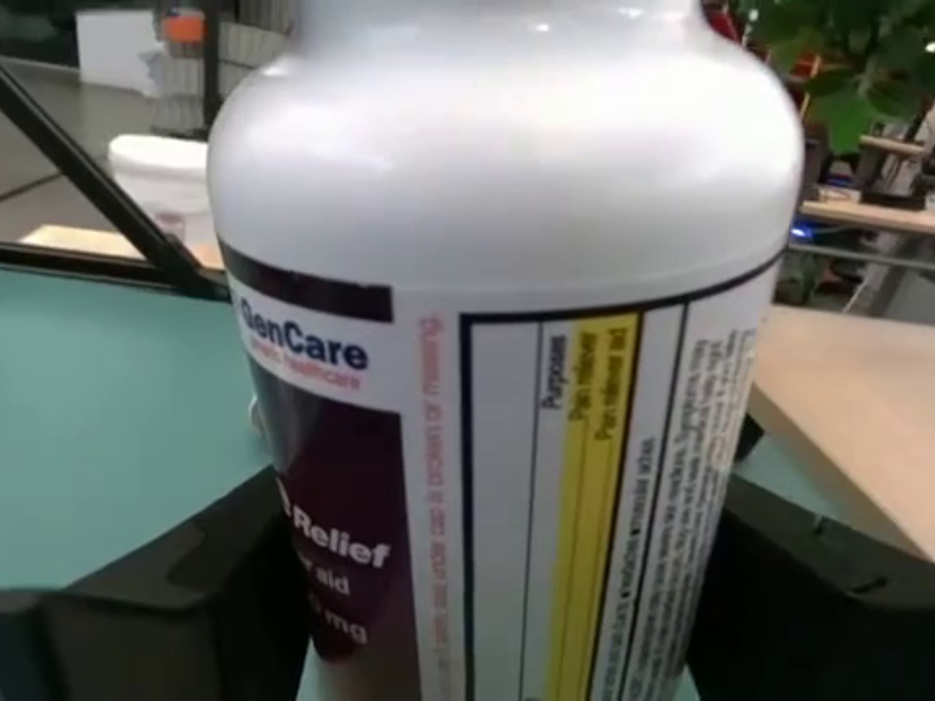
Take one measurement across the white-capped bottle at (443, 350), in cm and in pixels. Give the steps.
Actual span ~ 5.0 cm
Opposite edges: (248, 350), (752, 350)
Apparent span = 752 - 248 = 504 px
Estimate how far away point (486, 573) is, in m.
0.065
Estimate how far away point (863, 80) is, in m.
0.355
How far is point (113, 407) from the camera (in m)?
0.405
